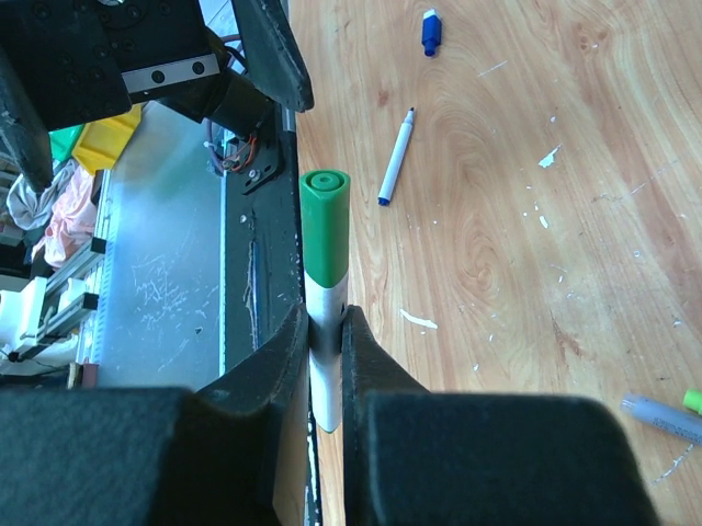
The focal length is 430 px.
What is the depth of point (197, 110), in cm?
44.4
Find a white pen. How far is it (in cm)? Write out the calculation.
Pixel: (406, 130)
Edges: (382, 205), (413, 107)
Size in the image = sqrt((413 - 382)^2 + (205 - 107)^2) = 103 px
Actual size ≈ 8.7 cm
Depth = focal length * actual size / size in the image = 430 * 8.7 / 103 = 36.3 cm
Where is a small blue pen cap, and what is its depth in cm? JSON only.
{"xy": [432, 22], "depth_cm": 35.7}
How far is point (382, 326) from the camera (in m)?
0.33
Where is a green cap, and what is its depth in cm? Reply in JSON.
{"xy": [325, 196], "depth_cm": 9.8}
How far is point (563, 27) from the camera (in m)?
0.29
